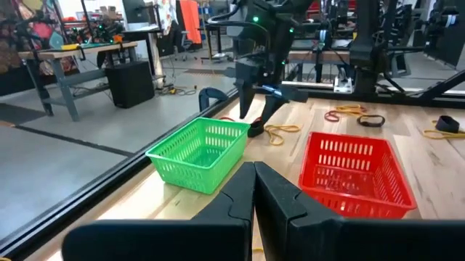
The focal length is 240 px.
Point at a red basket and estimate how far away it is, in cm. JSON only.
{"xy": [351, 177], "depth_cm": 35.8}
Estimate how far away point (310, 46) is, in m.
1.780
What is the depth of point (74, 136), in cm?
262.6
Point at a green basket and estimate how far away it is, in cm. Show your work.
Pixel: (194, 158)
Endpoints: (165, 181), (248, 125)
Size in the image = sqrt((248 - 165)**2 + (181 - 125)**2) = 100 px
Real size ~ 16.8 cm
Distance = focal length * real size / size in the image = 240 * 16.8 / 100 = 40.3 cm
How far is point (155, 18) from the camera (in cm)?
434.5
